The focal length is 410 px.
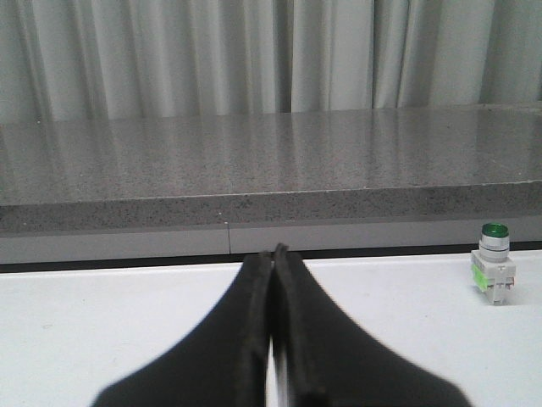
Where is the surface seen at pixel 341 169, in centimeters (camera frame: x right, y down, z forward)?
(10.1, -2.2, 60.0)

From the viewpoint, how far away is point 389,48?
3.455 feet

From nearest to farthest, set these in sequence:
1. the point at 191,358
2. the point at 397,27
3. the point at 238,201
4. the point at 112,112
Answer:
the point at 191,358 < the point at 238,201 < the point at 397,27 < the point at 112,112

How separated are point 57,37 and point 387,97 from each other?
0.864 m

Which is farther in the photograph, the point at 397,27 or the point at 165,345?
the point at 397,27

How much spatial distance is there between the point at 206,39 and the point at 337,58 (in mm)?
342

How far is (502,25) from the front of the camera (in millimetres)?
1110

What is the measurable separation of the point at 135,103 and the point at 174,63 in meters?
0.166

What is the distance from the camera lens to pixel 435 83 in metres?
1.143

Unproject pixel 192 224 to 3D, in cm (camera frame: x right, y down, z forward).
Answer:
(-10.1, 5.1, 53.3)

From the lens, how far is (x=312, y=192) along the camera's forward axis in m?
0.515

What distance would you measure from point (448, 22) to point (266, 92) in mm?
506

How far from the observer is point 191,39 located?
3.548ft

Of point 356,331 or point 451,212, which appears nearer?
point 356,331

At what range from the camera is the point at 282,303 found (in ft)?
0.317

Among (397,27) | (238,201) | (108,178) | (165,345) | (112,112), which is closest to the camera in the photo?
(165,345)

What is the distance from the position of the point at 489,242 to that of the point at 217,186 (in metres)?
0.326

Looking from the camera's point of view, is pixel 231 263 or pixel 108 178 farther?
pixel 108 178

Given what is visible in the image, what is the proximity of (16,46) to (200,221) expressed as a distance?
895 millimetres

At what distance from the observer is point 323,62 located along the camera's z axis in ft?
3.607

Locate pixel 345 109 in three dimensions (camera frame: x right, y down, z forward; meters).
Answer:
(0.198, -0.200, 1.111)

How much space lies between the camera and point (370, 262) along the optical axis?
1.758 feet

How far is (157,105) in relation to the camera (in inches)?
44.65
